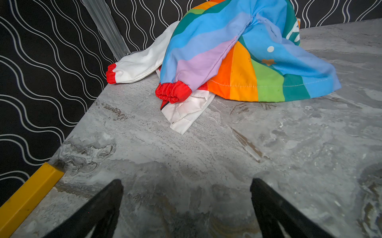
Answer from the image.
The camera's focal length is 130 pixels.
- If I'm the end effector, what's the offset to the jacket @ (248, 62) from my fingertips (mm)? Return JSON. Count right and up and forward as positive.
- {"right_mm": 91, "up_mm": 62, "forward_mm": 144}
